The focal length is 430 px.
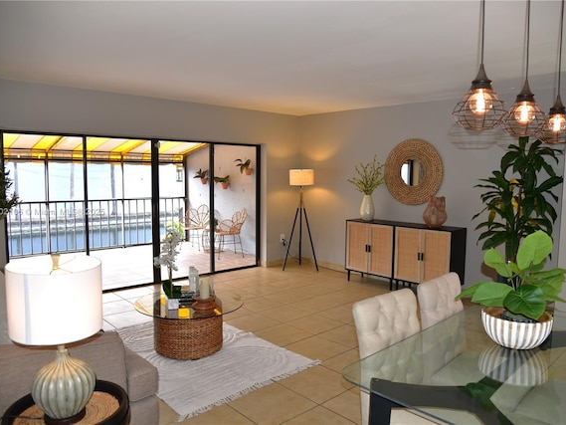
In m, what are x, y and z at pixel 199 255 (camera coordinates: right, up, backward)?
(-1.42, -0.73, -7.43)

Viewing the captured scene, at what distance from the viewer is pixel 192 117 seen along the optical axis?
6377 millimetres

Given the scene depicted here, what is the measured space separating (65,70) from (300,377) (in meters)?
3.68

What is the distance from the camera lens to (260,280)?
665 centimetres

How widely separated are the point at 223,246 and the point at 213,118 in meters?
2.28

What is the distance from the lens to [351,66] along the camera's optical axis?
13.1 feet

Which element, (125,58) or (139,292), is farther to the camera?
(139,292)

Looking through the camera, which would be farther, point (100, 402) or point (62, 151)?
point (62, 151)

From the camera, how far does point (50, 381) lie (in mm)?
1751

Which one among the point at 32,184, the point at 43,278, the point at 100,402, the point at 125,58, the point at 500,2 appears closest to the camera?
the point at 43,278

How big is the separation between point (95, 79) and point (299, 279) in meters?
3.90

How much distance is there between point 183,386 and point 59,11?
2724 millimetres

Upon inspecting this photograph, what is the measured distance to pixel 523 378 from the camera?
2021 millimetres

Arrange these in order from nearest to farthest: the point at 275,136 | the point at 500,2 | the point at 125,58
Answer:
the point at 500,2 < the point at 125,58 < the point at 275,136

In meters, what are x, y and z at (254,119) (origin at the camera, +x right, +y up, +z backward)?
(-0.47, 1.51, -7.13)

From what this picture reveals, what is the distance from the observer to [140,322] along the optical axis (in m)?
4.78

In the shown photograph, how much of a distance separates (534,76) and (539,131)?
1635mm

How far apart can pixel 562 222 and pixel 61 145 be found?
5.80 meters

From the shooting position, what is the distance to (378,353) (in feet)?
7.30

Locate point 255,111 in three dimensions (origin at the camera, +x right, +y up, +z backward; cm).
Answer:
(-45, 164, -713)

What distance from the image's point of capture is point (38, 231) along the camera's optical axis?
5.83m

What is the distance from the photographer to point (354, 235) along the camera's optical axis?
647 centimetres

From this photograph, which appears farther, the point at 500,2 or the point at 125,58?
the point at 125,58
